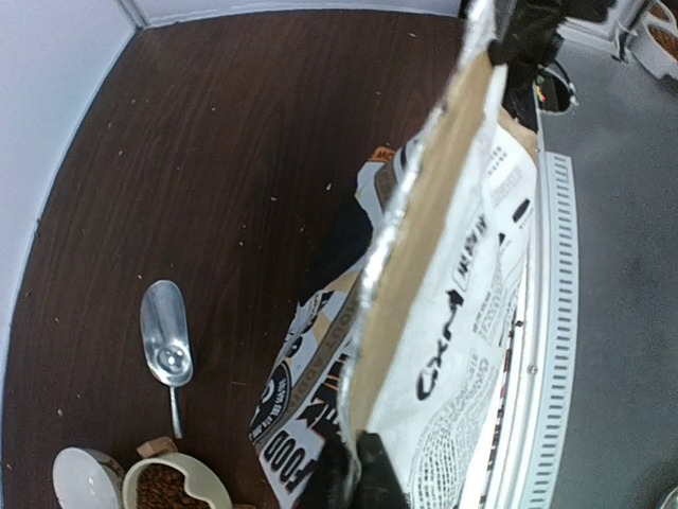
planar fingertip move to the white bowl at column 203, row 485: left: 0.149 metres, down: 0.238 metres
forward distance from fingertips along the approach axis to the silver scoop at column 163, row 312: 0.228 metres
end effector lateral offset to the silver scoop: left: 0.201 metres
end effector advance needed to reach the white bowl at column 203, row 485: 0.113 metres
